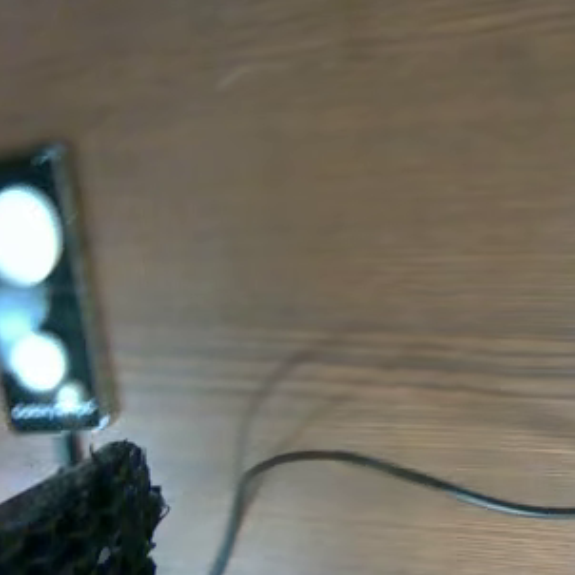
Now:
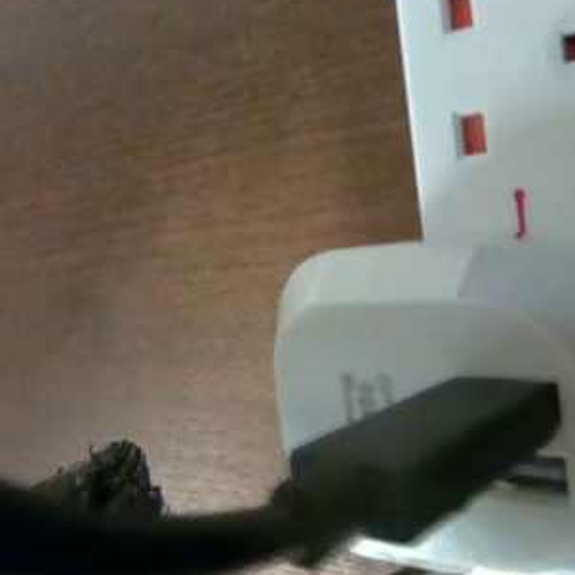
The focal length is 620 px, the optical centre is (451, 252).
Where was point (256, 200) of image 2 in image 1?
out of view
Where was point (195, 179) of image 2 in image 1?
out of view
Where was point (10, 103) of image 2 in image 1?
out of view
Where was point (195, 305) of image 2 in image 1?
out of view
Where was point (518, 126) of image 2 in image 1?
out of view
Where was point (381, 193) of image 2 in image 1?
out of view
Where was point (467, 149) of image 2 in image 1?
out of view
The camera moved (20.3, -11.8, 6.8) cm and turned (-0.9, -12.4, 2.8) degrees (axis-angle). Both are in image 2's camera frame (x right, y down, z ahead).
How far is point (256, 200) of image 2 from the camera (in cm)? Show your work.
Same point in image 1: out of view, so can't triangulate
Depth ≈ 17.2 cm
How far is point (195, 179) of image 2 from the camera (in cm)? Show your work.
Same point in image 1: out of view, so can't triangulate
Depth ≈ 18.2 cm
